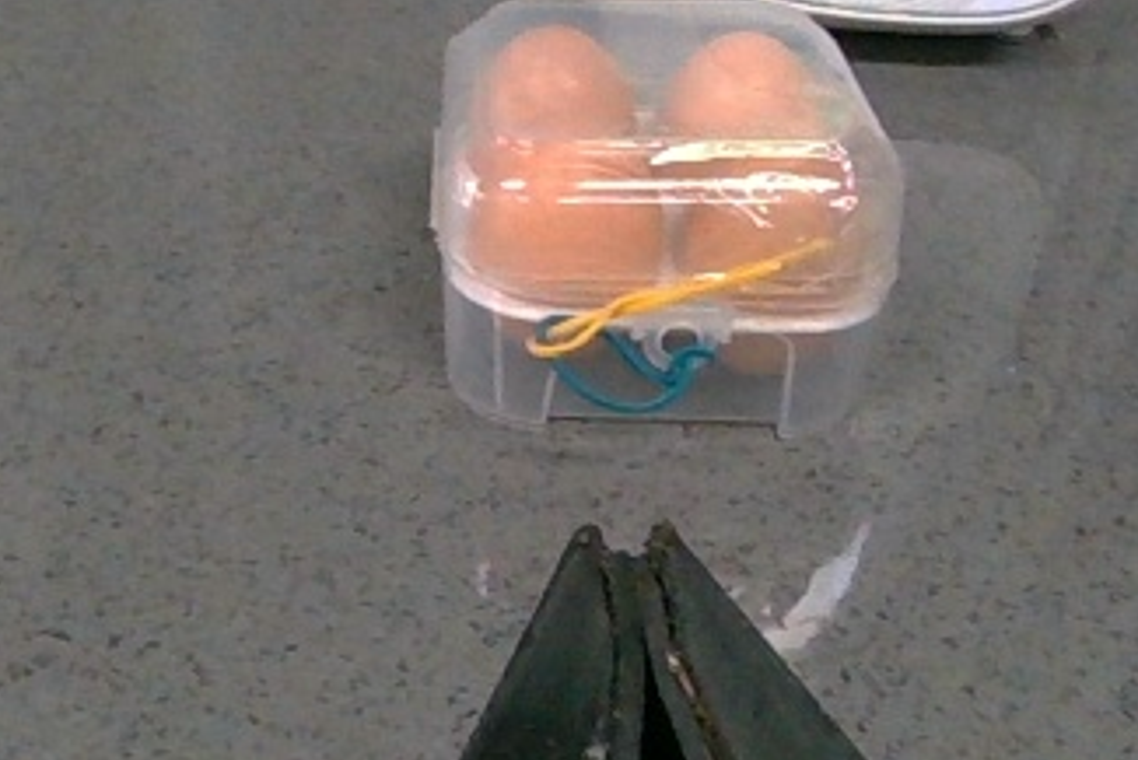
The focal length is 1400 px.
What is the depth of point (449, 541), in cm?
27.9
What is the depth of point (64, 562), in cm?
26.9
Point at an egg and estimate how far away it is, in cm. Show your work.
Location: (561, 218)
Opposite edges: (467, 222), (663, 222)
Size in the image = 663 − 467 = 196 px
Physical size ≈ 4.1 cm
Depth = focal length × physical size / size in the image = 1400 × 4.1 / 196 = 29.3 cm
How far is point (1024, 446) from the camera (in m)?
0.313
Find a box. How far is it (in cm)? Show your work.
Location: (663, 173)
Opposite edges: (435, 218), (898, 218)
Size in the image = 898 − 435 = 463 px
Physical size ≈ 9.7 cm
Depth = focal length × physical size / size in the image = 1400 × 9.7 / 463 = 29.3 cm
